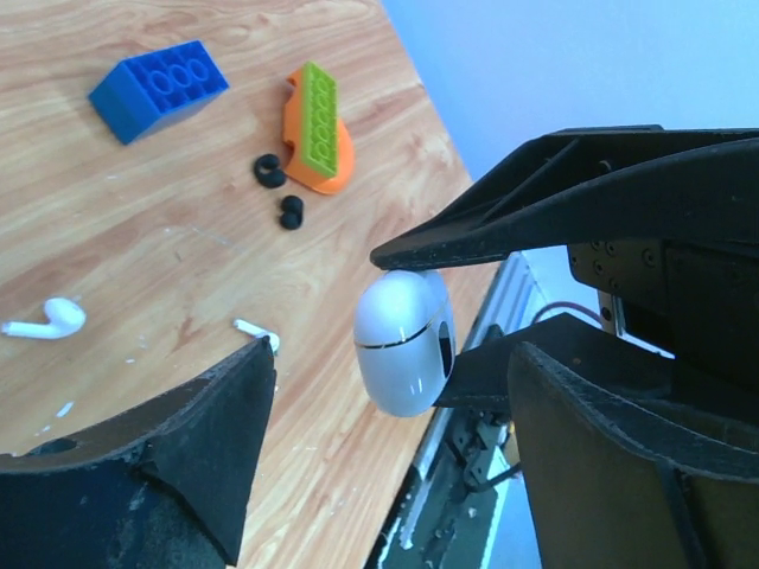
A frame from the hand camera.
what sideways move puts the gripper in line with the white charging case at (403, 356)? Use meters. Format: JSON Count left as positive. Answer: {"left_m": -0.004}
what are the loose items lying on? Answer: A light wood-grain tabletop
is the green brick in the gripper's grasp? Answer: No, it's not being held.
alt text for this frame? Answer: A black gripper holds a small white case near some earbuds and toy bricks.
